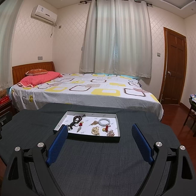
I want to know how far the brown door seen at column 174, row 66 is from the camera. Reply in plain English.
Its depth is about 160.8 centimeters.

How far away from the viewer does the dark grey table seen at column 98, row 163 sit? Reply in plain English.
28.1 centimeters or so.

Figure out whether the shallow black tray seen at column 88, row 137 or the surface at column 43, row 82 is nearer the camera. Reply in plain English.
The shallow black tray seen at column 88, row 137 is the nearer one.

